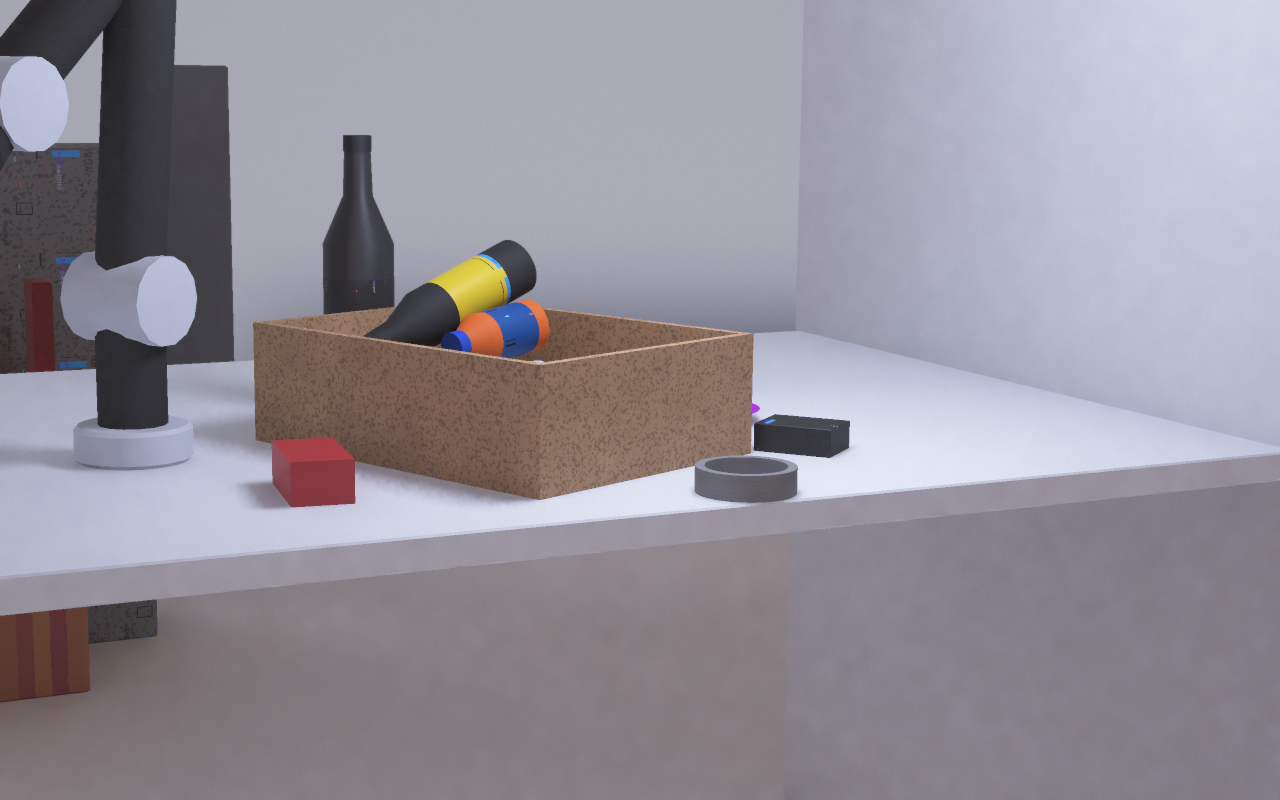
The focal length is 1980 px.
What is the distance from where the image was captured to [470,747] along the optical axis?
3.210m

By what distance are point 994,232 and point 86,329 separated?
1.132 meters

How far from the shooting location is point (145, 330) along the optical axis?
1.823 metres

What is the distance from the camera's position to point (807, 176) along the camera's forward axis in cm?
283.6

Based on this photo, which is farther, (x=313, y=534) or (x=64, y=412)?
(x=64, y=412)

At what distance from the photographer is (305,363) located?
6.332 ft

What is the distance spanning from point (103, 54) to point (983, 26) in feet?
3.639

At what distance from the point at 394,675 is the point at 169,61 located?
1.923 meters

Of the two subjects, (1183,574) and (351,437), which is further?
(1183,574)

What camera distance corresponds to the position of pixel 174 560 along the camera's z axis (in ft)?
4.970

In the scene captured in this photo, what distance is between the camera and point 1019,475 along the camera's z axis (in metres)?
1.870

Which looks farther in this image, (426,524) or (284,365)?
(284,365)

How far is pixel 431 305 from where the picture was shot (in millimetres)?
1961

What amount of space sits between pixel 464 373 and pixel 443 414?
0.163ft

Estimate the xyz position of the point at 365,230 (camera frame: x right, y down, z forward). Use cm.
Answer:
(-29.1, -17.9, 209.3)

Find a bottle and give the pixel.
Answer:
[460,295]

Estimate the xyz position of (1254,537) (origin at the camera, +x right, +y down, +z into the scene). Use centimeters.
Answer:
(64.3, 14.4, 206.9)

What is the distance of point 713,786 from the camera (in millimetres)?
3049
